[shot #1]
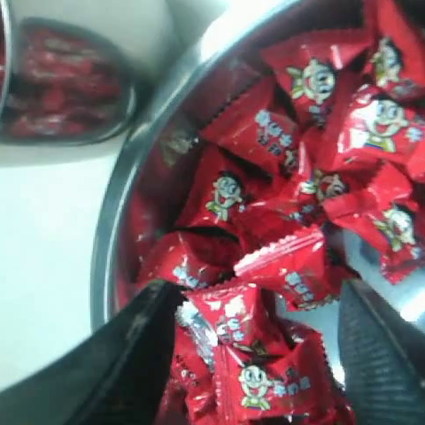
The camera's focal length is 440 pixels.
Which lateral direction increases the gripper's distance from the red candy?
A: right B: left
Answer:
B
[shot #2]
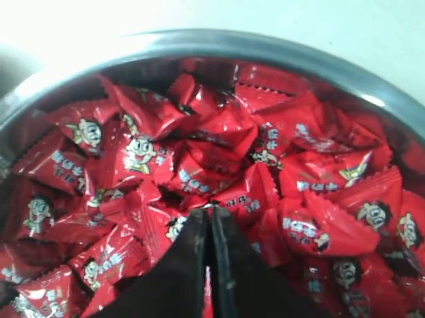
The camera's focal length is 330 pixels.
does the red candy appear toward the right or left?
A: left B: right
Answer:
A
